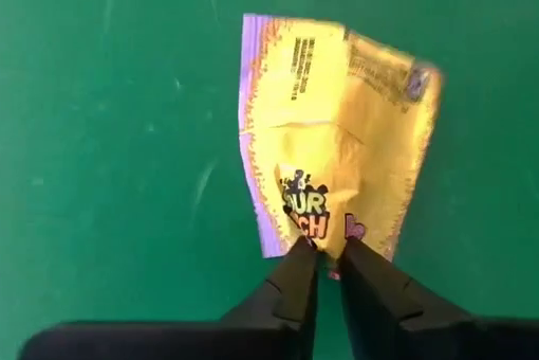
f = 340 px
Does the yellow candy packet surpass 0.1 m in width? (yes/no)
no
